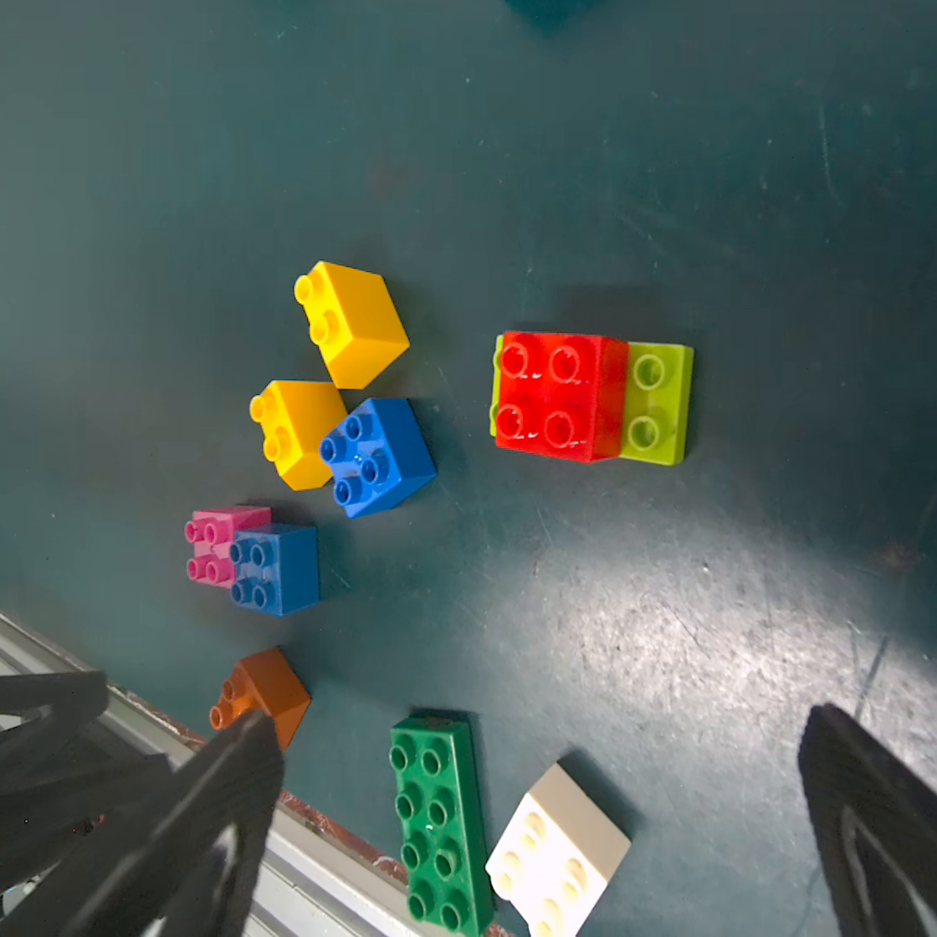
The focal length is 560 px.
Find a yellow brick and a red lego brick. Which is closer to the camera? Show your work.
Yellow brick: pixel (356, 328), depth ~ 20.4 cm
Red lego brick: pixel (562, 374), depth ~ 16.1 cm
Comparison: 16.1 < 20.4
Closer: red lego brick
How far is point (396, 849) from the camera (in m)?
0.223
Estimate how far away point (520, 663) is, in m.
0.195
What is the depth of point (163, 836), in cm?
6.9
